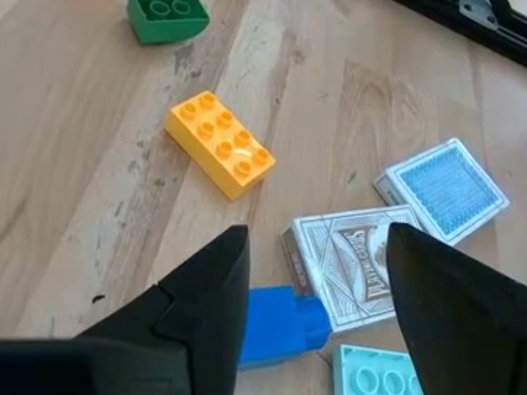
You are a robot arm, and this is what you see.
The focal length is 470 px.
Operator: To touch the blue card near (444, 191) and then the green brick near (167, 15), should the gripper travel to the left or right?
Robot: left
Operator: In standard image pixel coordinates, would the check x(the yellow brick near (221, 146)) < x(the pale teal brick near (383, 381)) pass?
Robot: yes
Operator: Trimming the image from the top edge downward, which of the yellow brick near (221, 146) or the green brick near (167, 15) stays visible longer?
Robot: the yellow brick
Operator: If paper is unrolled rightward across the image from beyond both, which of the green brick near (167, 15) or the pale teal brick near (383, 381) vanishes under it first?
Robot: the green brick
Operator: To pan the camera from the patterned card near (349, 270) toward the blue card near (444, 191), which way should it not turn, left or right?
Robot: left
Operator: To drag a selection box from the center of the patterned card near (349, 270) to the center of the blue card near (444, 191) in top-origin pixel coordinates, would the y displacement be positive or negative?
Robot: negative
